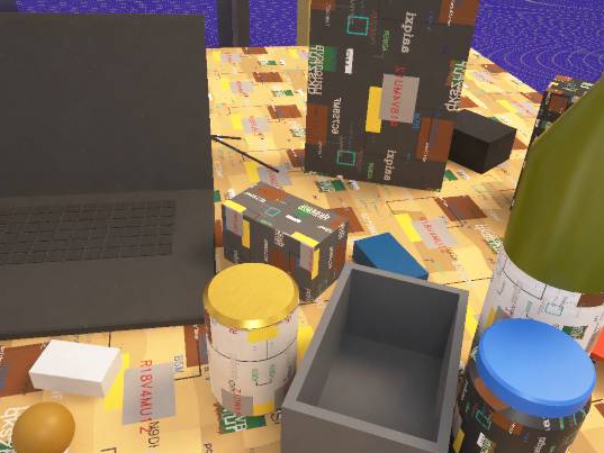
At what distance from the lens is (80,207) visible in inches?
26.99

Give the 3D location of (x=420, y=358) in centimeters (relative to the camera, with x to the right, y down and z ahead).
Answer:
(11.1, 12.4, 51.5)

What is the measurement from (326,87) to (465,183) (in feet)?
0.81

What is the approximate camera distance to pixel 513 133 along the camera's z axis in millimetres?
822

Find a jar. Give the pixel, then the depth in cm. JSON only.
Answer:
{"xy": [519, 406], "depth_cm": 32.0}

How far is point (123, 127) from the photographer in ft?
2.29

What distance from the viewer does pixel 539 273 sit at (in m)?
0.37

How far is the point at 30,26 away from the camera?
2.158ft

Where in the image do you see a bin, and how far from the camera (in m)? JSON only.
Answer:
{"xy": [377, 382], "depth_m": 0.491}

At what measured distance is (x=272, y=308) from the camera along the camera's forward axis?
0.41 meters

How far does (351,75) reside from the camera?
2.294ft

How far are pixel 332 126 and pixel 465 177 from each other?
21.8cm

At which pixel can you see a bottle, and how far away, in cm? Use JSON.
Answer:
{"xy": [585, 201], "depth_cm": 33.2}

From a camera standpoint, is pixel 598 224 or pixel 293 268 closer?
pixel 598 224

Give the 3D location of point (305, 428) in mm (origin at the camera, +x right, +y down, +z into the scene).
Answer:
(3, 137, 376)

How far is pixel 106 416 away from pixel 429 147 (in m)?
0.50

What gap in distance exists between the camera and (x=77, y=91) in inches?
26.81

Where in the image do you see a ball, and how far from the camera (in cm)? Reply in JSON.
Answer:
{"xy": [43, 432], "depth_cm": 40.5}

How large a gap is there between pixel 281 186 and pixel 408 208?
0.18 metres
